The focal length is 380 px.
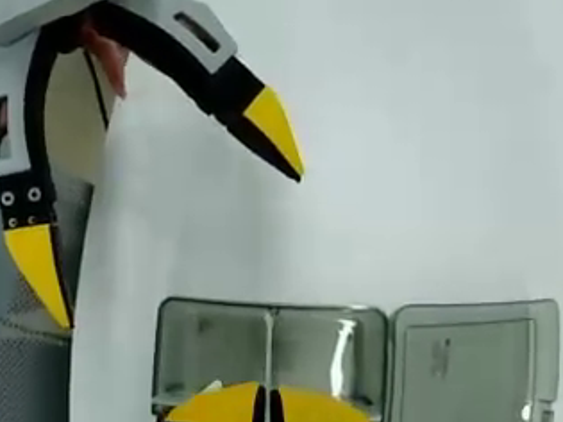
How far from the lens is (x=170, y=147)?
261 mm

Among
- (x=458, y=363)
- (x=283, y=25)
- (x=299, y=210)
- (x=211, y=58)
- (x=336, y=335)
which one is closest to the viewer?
(x=211, y=58)

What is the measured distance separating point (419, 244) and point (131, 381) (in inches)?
8.05

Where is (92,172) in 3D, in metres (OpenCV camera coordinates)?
(-0.148, -0.031, 0.268)

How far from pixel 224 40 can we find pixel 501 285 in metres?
0.224

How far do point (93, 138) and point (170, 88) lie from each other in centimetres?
7.9

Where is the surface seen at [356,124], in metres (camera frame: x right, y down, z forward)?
(0.054, -0.062, 0.261)

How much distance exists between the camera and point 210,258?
0.234 m

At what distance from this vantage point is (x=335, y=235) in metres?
0.236

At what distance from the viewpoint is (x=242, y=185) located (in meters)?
0.249

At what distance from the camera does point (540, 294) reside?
21.5 cm

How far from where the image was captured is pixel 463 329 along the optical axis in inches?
7.37

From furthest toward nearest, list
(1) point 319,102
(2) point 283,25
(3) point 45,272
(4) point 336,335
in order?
1. (2) point 283,25
2. (1) point 319,102
3. (4) point 336,335
4. (3) point 45,272

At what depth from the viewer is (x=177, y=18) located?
15.5cm

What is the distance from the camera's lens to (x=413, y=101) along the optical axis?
10.48 inches

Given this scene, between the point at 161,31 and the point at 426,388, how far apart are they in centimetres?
22.2

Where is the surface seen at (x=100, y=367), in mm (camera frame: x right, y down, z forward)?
(-118, 102, 212)

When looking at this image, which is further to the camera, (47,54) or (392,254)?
(392,254)

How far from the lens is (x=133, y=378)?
0.210 meters

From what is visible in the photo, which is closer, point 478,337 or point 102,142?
point 478,337

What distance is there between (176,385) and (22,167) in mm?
145

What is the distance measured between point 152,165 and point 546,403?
1.011 feet
